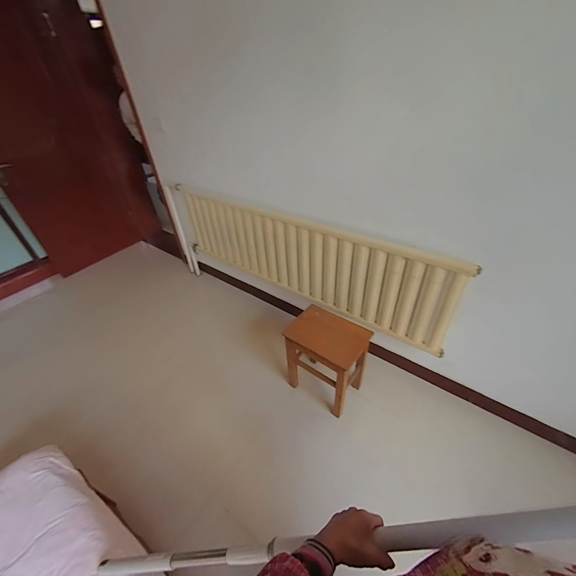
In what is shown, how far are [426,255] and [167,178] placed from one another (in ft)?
5.924

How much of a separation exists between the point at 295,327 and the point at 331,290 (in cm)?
31.8

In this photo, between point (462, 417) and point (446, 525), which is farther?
point (462, 417)

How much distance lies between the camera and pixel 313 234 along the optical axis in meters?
1.467

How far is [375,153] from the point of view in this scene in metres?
1.126

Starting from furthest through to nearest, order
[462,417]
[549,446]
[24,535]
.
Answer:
1. [462,417]
2. [549,446]
3. [24,535]

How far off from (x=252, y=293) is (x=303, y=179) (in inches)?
41.39

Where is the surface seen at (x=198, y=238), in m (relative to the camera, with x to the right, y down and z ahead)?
(-0.683, -0.374, 2.165)

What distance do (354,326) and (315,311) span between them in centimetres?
20.7

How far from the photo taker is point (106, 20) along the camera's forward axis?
1.578 m

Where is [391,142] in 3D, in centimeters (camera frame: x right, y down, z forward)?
(38.0, -53.4, 104.6)

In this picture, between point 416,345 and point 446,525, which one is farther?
point 416,345

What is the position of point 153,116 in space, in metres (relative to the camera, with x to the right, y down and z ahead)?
(-0.847, -1.079, 1.796)

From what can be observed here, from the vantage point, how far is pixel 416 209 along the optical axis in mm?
1106

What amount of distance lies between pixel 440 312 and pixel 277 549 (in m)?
1.111

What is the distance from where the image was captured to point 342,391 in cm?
135.0

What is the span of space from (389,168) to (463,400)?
4.095 ft

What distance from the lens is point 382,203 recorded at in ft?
3.937

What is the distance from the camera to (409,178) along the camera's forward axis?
42.11 inches

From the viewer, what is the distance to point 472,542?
1.060 feet

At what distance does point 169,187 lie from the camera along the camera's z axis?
207.8 centimetres

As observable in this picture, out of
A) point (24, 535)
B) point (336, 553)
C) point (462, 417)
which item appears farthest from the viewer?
point (462, 417)
